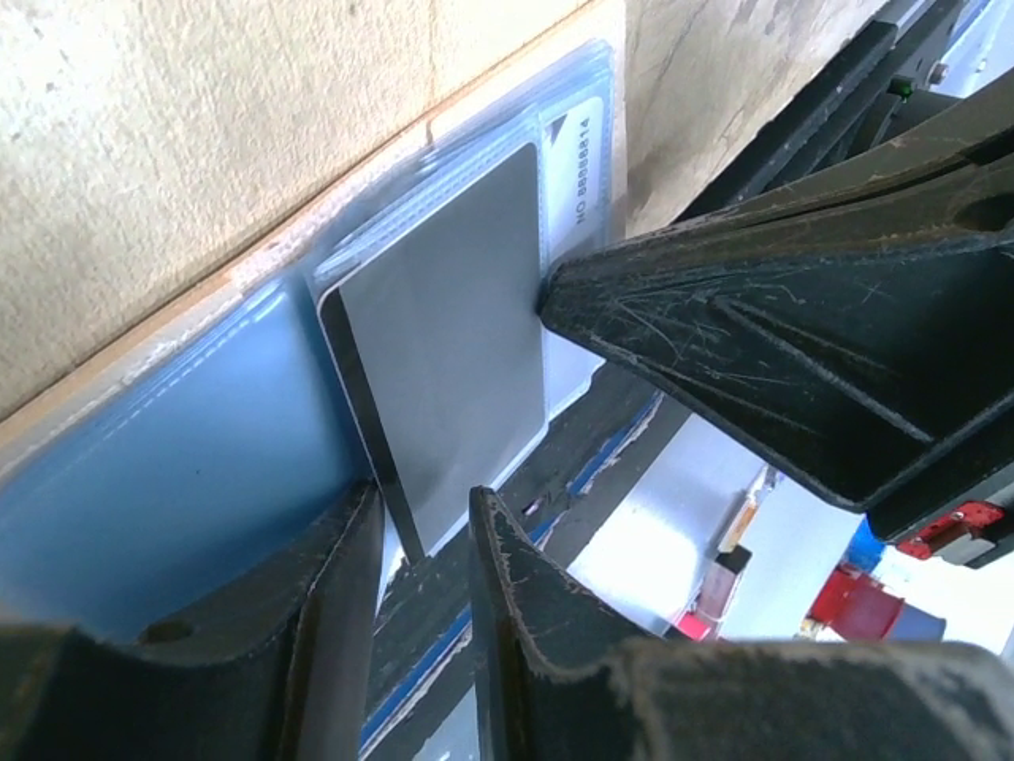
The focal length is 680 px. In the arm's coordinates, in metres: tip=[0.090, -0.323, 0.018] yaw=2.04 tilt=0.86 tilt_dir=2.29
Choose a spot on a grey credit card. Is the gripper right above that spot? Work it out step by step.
Grey credit card: at (433, 332)
Going straight down, the gripper lands at: (404, 484)
Offset right in the image ≈ 0.009 m
Offset up in the image ≈ 0.037 m
Image right, in the arm's axes = (cos(yaw), sin(yaw)) = (cos(2.04), sin(2.04)) = (-0.452, 0.892)
Image up, in the arm's axes = (-sin(yaw), cos(yaw)) = (-0.892, -0.452)
Move = offset right * image right + offset up * image up = 0.009 * (-0.452, 0.892) + 0.037 * (-0.892, -0.452) = (-0.037, -0.009) m
New position = tip + move = (0.090, -0.323) + (-0.037, -0.009) = (0.053, -0.332) m
Length of the move = sqrt((-0.037)^2 + (-0.009)^2) = 0.038 m
Lined up (within 0.02 m)? 0.038 >= 0.02, so no
